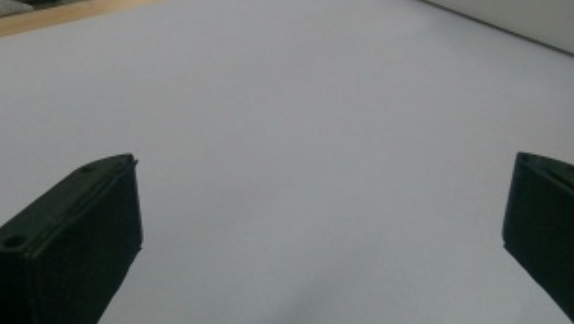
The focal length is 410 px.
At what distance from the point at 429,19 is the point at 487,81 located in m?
0.118

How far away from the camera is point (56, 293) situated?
0.063 metres

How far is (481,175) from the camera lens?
232 mm

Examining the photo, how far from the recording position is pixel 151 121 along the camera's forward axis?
25.1 cm

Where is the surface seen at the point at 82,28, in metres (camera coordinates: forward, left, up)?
(0.341, 0.176, 0.115)

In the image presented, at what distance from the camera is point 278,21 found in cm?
37.6

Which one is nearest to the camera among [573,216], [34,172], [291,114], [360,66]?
[573,216]

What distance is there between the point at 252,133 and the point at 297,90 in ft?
0.193

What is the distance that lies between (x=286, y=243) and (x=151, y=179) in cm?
8.0

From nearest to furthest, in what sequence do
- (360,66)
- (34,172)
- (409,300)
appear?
(409,300) < (34,172) < (360,66)

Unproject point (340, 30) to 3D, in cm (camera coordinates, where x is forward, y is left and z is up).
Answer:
(36.9, -4.9, 12.1)

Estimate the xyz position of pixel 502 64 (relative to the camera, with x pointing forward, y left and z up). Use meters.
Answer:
(0.336, -0.179, 0.082)

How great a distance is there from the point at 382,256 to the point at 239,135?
11.2cm

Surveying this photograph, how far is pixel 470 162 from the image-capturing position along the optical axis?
0.240 m

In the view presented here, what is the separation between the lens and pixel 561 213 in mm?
80

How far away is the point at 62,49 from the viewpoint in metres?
0.313

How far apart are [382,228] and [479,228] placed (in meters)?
0.049

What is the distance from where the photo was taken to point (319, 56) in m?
0.328

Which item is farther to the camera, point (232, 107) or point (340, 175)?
point (232, 107)

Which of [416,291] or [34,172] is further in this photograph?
[34,172]

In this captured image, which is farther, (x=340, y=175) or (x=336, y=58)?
(x=336, y=58)

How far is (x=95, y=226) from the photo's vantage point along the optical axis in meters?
0.073

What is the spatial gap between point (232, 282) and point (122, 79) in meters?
0.185
